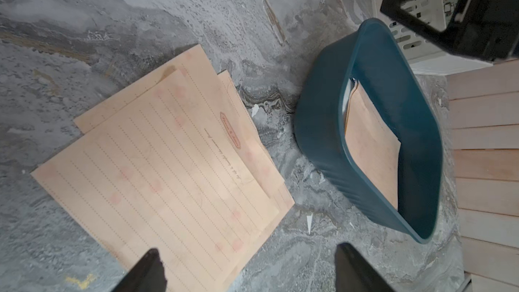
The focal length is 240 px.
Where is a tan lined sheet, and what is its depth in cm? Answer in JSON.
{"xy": [152, 181], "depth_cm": 17.0}
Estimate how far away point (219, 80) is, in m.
0.210
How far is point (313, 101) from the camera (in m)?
0.237
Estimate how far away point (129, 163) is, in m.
0.162
